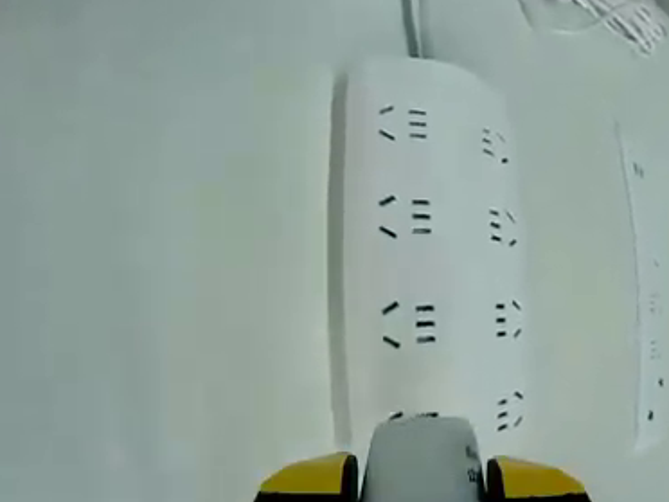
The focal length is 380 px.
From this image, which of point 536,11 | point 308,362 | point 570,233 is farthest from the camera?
point 536,11

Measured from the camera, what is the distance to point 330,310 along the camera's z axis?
175 millimetres

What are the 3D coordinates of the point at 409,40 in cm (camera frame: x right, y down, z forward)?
(4.0, -13.7, 21.7)

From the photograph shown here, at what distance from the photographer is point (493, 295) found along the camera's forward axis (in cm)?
15.8

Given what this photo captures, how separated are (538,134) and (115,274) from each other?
0.264 metres

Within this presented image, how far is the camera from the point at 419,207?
0.517ft

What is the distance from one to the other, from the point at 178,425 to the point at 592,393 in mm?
257

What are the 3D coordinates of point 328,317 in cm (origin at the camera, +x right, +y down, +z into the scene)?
(-0.3, 3.0, 17.4)

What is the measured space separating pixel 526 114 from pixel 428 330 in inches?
6.94

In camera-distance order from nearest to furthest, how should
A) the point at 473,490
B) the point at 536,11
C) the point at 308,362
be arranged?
the point at 473,490, the point at 308,362, the point at 536,11

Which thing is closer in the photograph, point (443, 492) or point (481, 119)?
point (443, 492)

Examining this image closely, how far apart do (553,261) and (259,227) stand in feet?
0.575

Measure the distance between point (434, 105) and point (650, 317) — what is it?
26.3 cm

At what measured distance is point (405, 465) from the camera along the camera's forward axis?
0.090 metres

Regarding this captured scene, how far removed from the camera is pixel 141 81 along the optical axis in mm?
167

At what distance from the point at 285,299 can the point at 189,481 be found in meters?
0.098

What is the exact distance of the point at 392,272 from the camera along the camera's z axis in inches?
5.98

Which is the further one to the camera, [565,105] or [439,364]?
[565,105]

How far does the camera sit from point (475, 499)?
7.4 cm

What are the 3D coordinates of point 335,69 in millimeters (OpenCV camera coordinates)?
(-4, -102, 198)

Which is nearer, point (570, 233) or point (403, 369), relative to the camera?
point (403, 369)

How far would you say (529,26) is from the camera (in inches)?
10.01

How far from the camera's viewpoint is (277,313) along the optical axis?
6.67 inches
